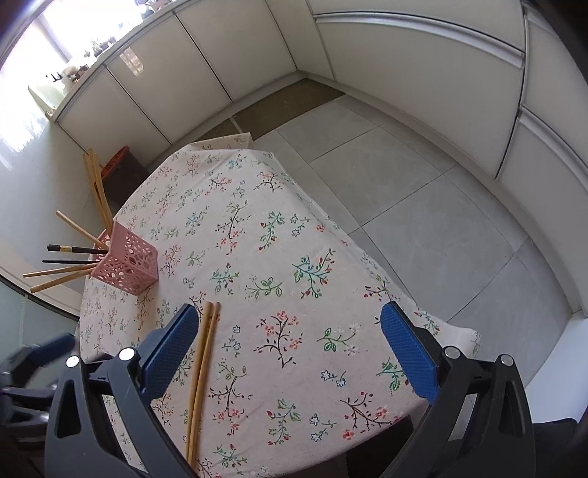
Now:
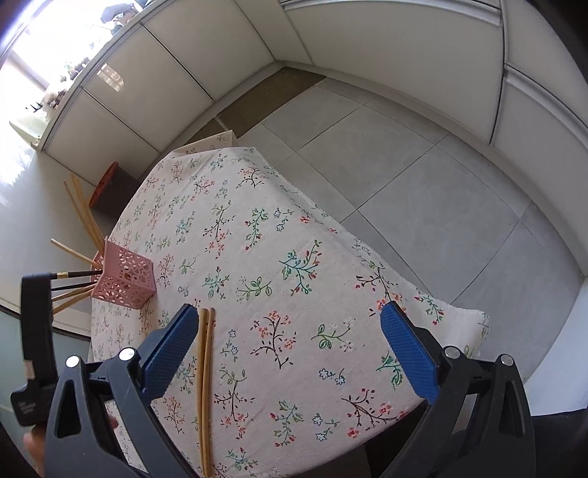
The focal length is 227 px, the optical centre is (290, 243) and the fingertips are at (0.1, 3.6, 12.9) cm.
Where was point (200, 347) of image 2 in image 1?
[200, 340]
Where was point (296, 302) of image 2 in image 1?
[305, 304]
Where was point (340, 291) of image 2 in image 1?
[348, 298]
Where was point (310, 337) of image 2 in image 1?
[316, 339]
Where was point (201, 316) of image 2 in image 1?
[205, 310]
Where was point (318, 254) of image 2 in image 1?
[331, 262]
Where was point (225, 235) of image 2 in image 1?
[238, 233]
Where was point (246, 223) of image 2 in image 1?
[261, 224]
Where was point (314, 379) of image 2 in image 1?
[316, 380]
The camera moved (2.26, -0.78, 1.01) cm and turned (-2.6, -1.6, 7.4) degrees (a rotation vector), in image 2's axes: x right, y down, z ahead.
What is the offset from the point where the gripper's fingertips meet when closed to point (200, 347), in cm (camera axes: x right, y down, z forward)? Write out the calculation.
Same point in image 1: (200, 340)
Lens distortion: too large to triangulate
Depth by eye ≈ 23.4 cm
Right of the camera ≈ -10.7 cm
Down from the camera ≈ 12.4 cm
Offset = (right, down, depth) − fingertips = (-10.7, 12.4, 23.4) − (0.1, 3.6, 12.9) = (-10.8, 8.8, 10.5) cm
Would closing now pinch that exact spot? no
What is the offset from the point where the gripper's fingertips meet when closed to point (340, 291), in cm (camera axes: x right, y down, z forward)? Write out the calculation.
Same point in image 1: (348, 298)
Lens distortion: too large to triangulate
Depth by eye ≈ 19.5 cm
Right of the camera = (x − centre x) × depth / focal length = (340 − 290) × 19.5 / 227 = 4.3 cm
Down from the camera = (y − centre y) × depth / focal length = (291 − 243) × 19.5 / 227 = 4.1 cm
Offset = (right, down, depth) − fingertips = (4.3, 4.1, 19.5) − (0.1, 3.6, 12.9) = (4.2, 0.5, 6.6) cm
Would closing now pinch that exact spot? no
